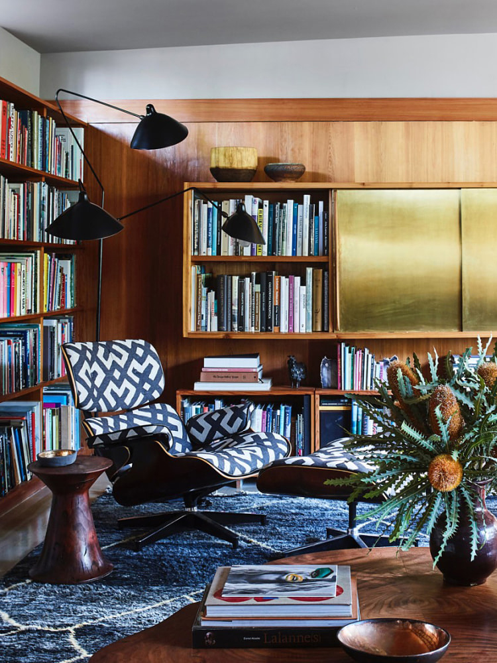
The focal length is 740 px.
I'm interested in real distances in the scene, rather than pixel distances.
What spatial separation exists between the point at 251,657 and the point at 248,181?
10.9 ft

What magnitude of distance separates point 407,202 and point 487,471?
9.52 ft

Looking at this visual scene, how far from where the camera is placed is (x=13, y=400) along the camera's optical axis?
4.09 m

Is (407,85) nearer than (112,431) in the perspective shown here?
No

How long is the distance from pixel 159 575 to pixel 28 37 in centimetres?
314

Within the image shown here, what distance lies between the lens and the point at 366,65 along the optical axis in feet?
14.5

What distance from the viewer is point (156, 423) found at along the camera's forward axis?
3.72 metres

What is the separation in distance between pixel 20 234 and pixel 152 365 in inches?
37.8

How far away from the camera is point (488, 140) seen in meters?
4.39

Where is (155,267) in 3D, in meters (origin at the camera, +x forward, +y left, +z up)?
(4.59, 0.58, 0.40)

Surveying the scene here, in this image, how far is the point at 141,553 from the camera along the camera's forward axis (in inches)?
123

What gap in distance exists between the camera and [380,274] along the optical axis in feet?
13.9

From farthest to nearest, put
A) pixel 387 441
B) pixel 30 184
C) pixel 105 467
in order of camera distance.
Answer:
pixel 30 184 → pixel 105 467 → pixel 387 441

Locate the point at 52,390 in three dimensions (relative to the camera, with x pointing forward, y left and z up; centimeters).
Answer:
(438, 116, -35)

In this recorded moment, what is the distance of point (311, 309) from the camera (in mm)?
4289

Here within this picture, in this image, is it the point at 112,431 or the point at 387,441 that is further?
the point at 112,431

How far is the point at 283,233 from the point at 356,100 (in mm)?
925

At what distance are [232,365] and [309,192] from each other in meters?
1.14

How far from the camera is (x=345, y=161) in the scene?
4.45 metres

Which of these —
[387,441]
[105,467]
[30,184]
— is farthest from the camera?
[30,184]

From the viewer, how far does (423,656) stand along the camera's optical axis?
1.19 metres

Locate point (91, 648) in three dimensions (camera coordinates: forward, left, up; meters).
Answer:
(2.27, 0.48, -0.97)

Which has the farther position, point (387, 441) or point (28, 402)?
point (28, 402)
